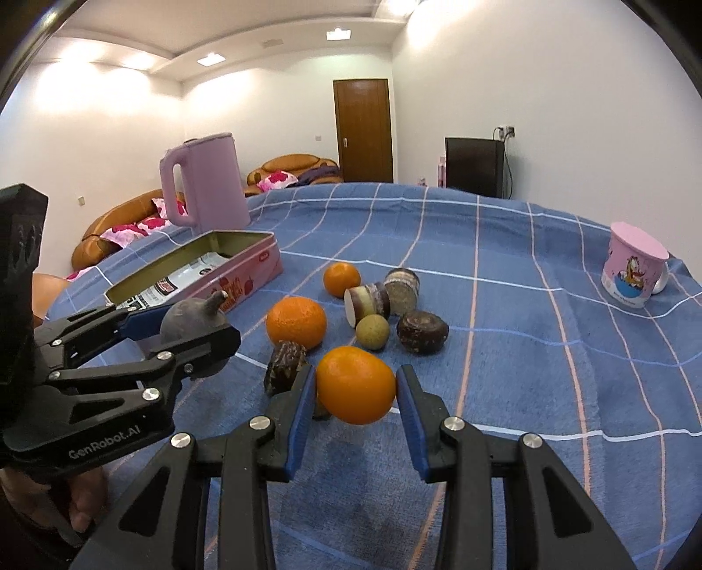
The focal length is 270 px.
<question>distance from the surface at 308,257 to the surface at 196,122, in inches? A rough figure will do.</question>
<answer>About 193 inches.</answer>
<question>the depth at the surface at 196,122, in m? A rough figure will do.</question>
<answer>3.22 metres.</answer>
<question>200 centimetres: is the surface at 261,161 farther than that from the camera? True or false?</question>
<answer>true</answer>
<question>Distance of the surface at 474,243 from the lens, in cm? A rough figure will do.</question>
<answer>About 36 centimetres from the camera.</answer>
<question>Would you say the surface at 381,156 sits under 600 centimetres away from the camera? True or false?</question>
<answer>true</answer>
